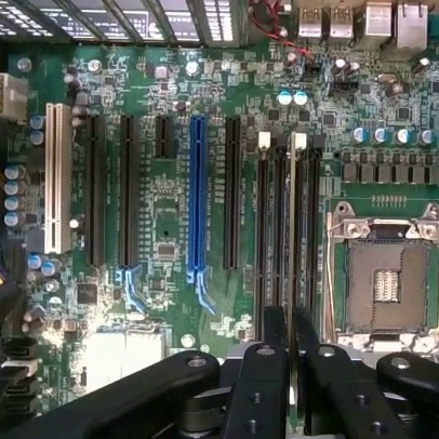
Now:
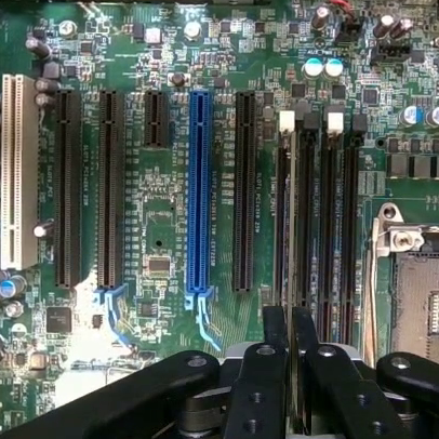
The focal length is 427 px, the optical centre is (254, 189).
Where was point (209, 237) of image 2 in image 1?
[205, 228]
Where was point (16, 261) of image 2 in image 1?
[57, 246]
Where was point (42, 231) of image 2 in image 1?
[76, 224]
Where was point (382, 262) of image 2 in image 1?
[338, 247]
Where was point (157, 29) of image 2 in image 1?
[164, 67]
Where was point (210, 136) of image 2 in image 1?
[206, 150]
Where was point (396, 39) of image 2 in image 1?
[348, 75]
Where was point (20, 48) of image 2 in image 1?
[57, 81]
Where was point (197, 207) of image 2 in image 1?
[196, 204]
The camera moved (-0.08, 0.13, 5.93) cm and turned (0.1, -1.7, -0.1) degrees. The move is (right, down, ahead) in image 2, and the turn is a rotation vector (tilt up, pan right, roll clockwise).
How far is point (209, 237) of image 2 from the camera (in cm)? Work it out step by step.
Same point in image 1: (205, 228)
Lens distortion: small
With the camera's turn undone = (205, 228) rotated by (-0.1, 1.7, 0.1) degrees = (218, 229)
Parallax in x = 218 - 209 = 9 px, too small to triangulate
Estimated depth ≈ 19.9 cm
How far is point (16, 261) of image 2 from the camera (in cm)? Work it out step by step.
Same point in image 1: (57, 246)
Lens distortion: small
With the camera's turn undone = (57, 246) rotated by (-0.1, 1.7, 0.1) degrees = (72, 246)
Parallax in x = 72 - 16 = 56 px
Pixels from centre = 72 - 254 = -182 px
Depth = (focal length × move right - pixels from centre × move ahead) / parallax = (427 × (-0.08) - (-182) × 5.93) / 56 = (-34.16 - (-1079.26)) / 56 = 1045.1 / 56 = 18.7 cm
